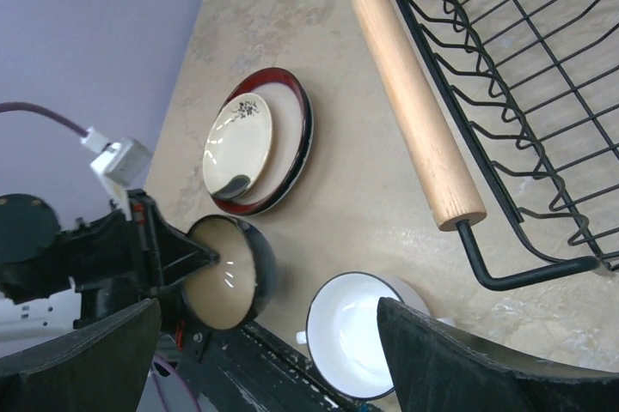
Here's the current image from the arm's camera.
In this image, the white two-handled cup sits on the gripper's right.
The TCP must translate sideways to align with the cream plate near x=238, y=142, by 40 millimeters to the left.
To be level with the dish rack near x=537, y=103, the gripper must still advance 196 millimeters.
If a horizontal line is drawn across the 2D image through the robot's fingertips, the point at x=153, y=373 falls below it.
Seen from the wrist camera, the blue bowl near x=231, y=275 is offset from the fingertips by 41 millimeters to the left.
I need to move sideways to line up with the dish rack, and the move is 223 millimeters to the right.
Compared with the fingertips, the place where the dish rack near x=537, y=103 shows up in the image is higher.
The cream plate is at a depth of 531 millimeters.
